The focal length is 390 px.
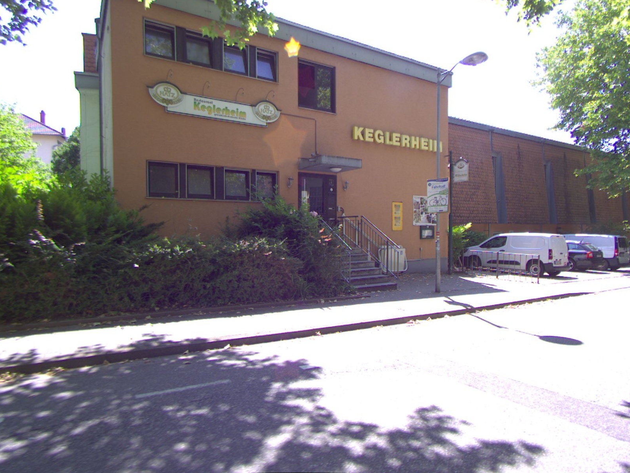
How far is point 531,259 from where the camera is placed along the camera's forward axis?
16900 millimetres

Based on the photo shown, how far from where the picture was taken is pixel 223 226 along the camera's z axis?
30.6ft

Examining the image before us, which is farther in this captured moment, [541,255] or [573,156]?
[573,156]

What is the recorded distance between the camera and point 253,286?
306 inches

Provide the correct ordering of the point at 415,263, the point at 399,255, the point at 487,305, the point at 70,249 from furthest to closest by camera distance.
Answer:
1. the point at 415,263
2. the point at 399,255
3. the point at 487,305
4. the point at 70,249

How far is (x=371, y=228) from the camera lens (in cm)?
1379

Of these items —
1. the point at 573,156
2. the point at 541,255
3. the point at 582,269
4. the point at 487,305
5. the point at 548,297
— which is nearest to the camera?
the point at 487,305

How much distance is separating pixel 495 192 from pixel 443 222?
9513mm

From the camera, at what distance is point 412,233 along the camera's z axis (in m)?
15.0

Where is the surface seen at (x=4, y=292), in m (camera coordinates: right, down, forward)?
(-4.56, 0.79, 5.52)

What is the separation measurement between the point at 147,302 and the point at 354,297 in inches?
175

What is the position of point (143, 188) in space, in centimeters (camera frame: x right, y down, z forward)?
(-432, -117, 964)

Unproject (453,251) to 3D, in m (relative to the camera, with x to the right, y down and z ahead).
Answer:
(5.82, 0.60, 16.63)

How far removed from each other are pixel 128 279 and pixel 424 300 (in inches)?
243

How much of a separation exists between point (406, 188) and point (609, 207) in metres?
25.4

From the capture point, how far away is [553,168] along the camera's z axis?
87.6ft

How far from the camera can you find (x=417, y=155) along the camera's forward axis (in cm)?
1504

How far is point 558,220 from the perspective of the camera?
26463mm

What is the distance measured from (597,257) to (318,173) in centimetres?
1585

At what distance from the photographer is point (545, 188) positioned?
2642 cm

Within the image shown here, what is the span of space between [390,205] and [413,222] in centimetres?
133

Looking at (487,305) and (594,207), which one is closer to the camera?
(487,305)

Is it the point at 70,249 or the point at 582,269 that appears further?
the point at 582,269
